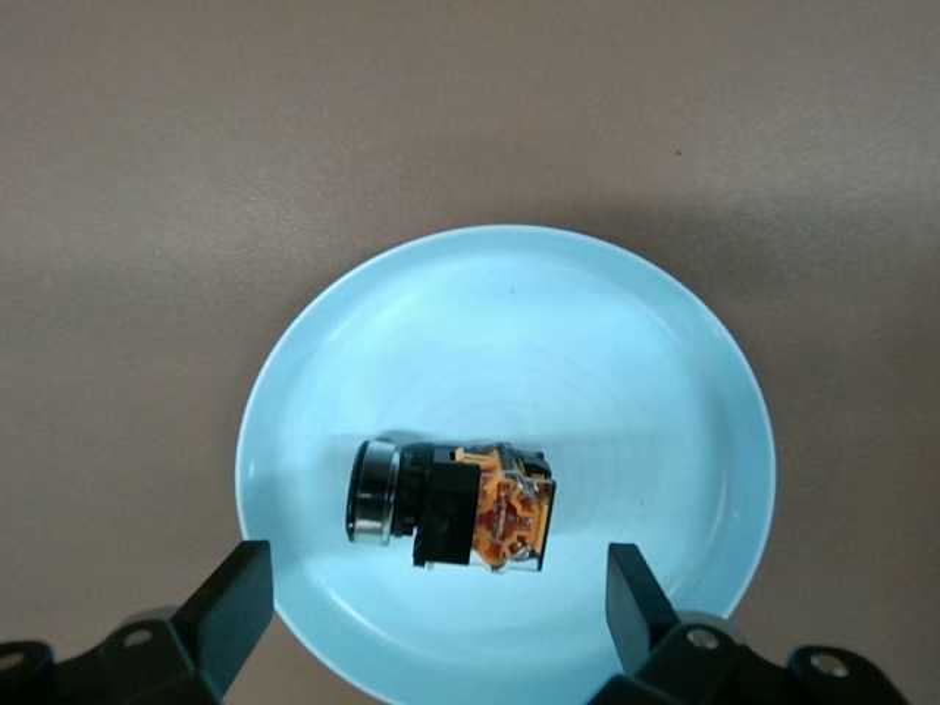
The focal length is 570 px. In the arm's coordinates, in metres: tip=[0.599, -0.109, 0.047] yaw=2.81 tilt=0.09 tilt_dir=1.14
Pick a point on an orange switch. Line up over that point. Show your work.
Orange switch: pixel (470, 507)
Where the gripper would land: (443, 537)
Error right in the image ≈ 0.009 m
Error up in the image ≈ 0.011 m
Image right, in the arm's axes = (cos(yaw), sin(yaw)) = (cos(2.81), sin(2.81)) = (-0.946, 0.326)
Image up, in the arm's axes = (-sin(yaw), cos(yaw)) = (-0.326, -0.946)
Move = error right × image right + error up × image up = 0.009 × (-0.946, 0.326) + 0.011 × (-0.326, -0.946) = (-0.012, -0.007) m
Goal = tip + move = (0.599, -0.109) + (-0.012, -0.007) = (0.587, -0.116) m
Distance to move = √((-0.012)² + (-0.007)²) = 0.014 m
Already lined up (within 0.02 m)? 0.014 < 0.02, so yes
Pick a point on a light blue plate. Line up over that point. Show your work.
Light blue plate: pixel (588, 294)
Where the gripper would land: (443, 537)
Error right in the image ≈ 0.050 m
Error up in the image ≈ 0.076 m
Image right, in the arm's axes = (cos(yaw), sin(yaw)) = (cos(2.81), sin(2.81)) = (-0.946, 0.326)
Image up, in the arm's axes = (-sin(yaw), cos(yaw)) = (-0.326, -0.946)
Move = error right × image right + error up × image up = 0.050 × (-0.946, 0.326) + 0.076 × (-0.326, -0.946) = (-0.072, -0.056) m
Goal = tip + move = (0.599, -0.109) + (-0.072, -0.056) = (0.527, -0.165) m
Distance to move = √((-0.072)² + (-0.056)²) = 0.091 m
Already lined up (within 0.02 m)? 0.091 ≥ 0.02, so no
